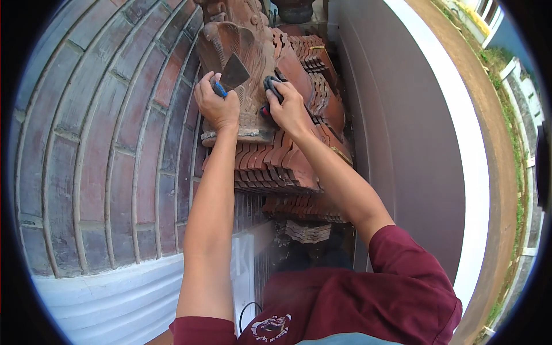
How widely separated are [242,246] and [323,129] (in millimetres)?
607

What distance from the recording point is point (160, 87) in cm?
29.9

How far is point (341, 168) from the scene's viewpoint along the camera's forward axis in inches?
13.17

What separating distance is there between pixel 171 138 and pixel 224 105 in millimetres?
164

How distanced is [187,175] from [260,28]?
437 mm

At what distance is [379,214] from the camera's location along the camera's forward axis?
0.936 feet

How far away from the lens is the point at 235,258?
60.1 centimetres

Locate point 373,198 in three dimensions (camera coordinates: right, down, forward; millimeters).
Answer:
(184, 62, 306)

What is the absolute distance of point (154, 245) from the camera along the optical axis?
27.7 cm

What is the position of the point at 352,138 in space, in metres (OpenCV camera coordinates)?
(0.558, -0.209, 1.247)

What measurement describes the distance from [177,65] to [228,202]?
36.6cm

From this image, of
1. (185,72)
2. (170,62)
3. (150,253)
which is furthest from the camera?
(185,72)

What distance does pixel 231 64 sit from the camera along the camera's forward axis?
0.24 m

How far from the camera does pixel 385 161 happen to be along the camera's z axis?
0.71 meters

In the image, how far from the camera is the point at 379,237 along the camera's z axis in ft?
0.80

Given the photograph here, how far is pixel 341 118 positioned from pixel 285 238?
0.97 metres

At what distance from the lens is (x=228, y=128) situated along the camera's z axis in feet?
1.05

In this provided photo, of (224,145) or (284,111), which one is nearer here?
(224,145)

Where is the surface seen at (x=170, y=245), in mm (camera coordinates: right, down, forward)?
(-254, 185, 326)

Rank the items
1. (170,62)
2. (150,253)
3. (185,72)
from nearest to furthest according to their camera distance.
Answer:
(150,253) < (170,62) < (185,72)

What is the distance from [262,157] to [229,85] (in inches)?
9.18

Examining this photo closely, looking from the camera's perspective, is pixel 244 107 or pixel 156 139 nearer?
pixel 156 139
